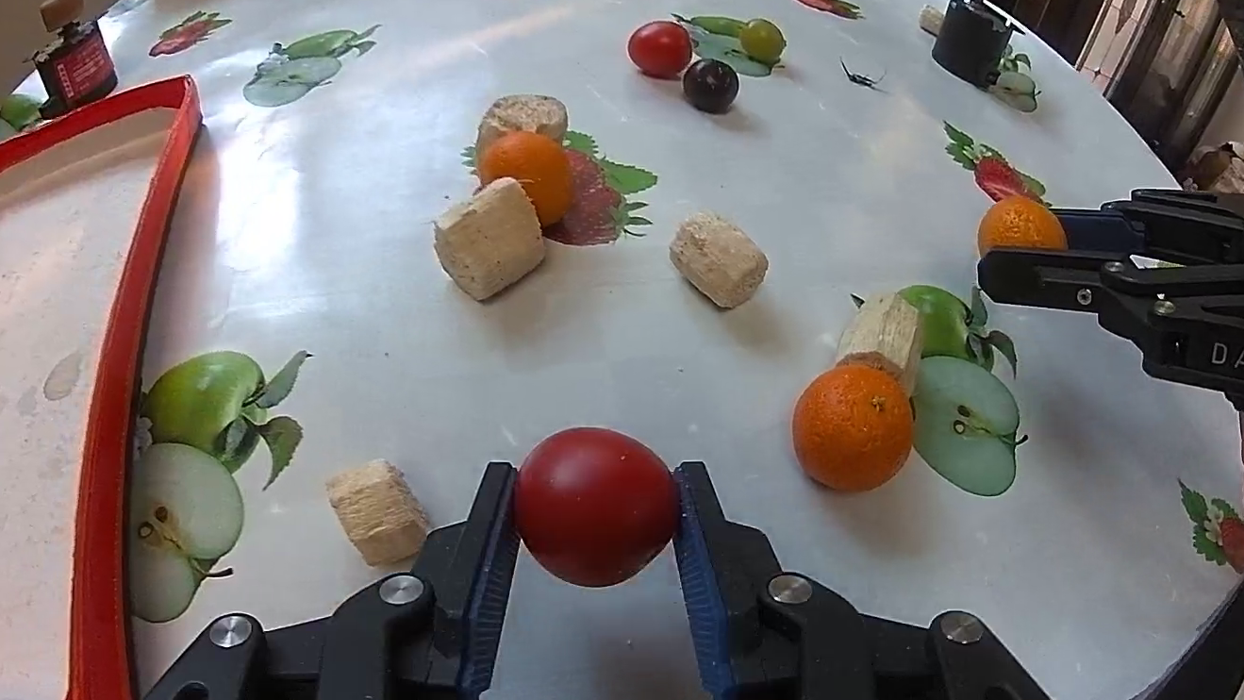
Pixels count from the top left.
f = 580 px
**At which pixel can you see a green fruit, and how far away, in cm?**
(762, 36), 30.8 cm

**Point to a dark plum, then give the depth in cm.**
(711, 84), 26.3 cm

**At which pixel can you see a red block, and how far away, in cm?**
not found

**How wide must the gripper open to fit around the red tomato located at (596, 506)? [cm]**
3.1 cm

